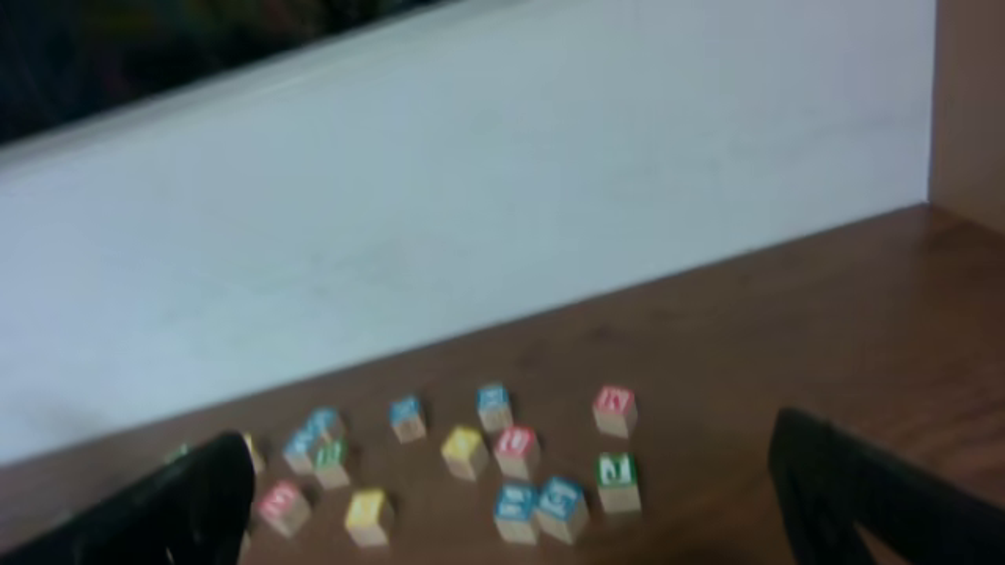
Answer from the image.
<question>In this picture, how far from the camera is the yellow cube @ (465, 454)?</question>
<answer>46.4cm</answer>
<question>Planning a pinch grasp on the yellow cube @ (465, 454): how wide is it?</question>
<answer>4.2cm</answer>
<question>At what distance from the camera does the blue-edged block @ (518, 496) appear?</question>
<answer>40.9cm</answer>
